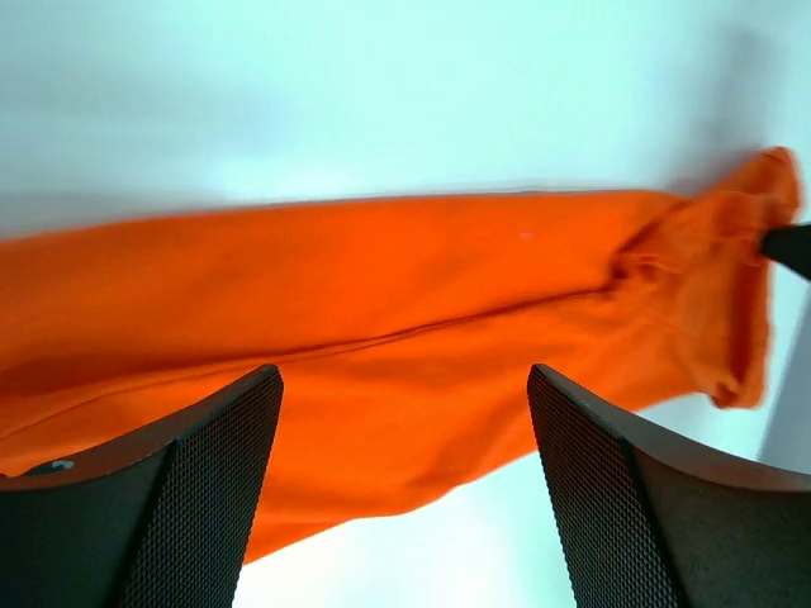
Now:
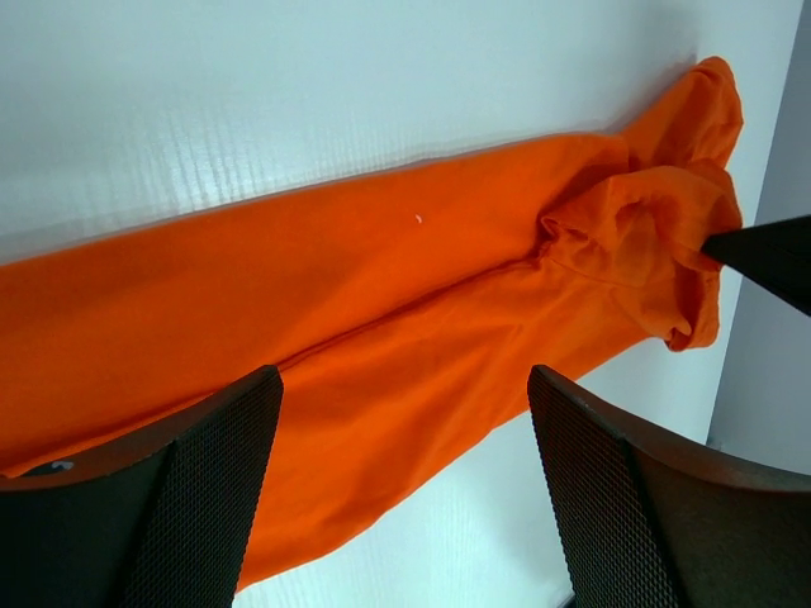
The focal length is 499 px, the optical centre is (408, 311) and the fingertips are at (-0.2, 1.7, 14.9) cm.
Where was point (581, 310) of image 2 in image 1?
[641, 347]
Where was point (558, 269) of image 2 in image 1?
[627, 304]
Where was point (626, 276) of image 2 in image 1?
[685, 324]
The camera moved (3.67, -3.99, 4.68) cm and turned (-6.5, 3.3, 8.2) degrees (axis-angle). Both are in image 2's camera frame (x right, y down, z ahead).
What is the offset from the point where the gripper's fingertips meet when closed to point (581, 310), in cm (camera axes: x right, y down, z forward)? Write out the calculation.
Match in image 1: (641, 347)
Lens distortion: small
Corrected for the turn = (641, 347) rotated by (6.5, -3.3, -8.2) degrees = (606, 259)
Shift in y = 259 - 310 = -51 px
Pixels from centre = 259 - 311 = -52 px
Depth = (focal length × move down - pixels from centre × move ahead) / shift = (499 × (-3.99) - (-52) × 4.68) / (-51) = (-1991.01 - (-243.36)) / (-51) = -1747.65 / (-51) = 34.3 cm
Right of the camera = (x - centre x) × depth / focal length = (581 - 408) × 34.3 / 499 = 11.9 cm
Down from the camera = (y - centre y) × depth / focal length = (310 - 311) × 34.3 / 499 = -0.1 cm
From the fingertips = (right, down, depth) - fingertips = (11.9, -0.1, 34.3) - (-0.2, 1.7, 14.9) = (12.1, -1.8, 19.4) cm
Is that point where the fingertips would close? no
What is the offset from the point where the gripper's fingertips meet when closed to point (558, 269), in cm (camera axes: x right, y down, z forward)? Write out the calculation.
Match in image 1: (627, 304)
Lens distortion: small
Corrected for the turn = (627, 304) rotated by (6.5, -3.3, -8.2) degrees = (589, 219)
Shift in y = 219 - 269 = -50 px
Pixels from centre = 219 - 311 = -92 px
Depth = (focal length × move down - pixels from centre × move ahead) / shift = (499 × (-3.99) - (-92) × 4.68) / (-50) = (-1991.01 - (-430.56)) / (-50) = -1560.45 / (-50) = 31.2 cm
Right of the camera = (x - centre x) × depth / focal length = (558 - 408) × 31.2 / 499 = 9.4 cm
Down from the camera = (y - centre y) × depth / focal length = (269 - 311) × 31.2 / 499 = -2.6 cm
From the fingertips = (right, down, depth) - fingertips = (9.4, -2.6, 31.2) - (-0.2, 1.7, 14.9) = (9.6, -4.3, 16.3) cm
Is that point where the fingertips would close? no
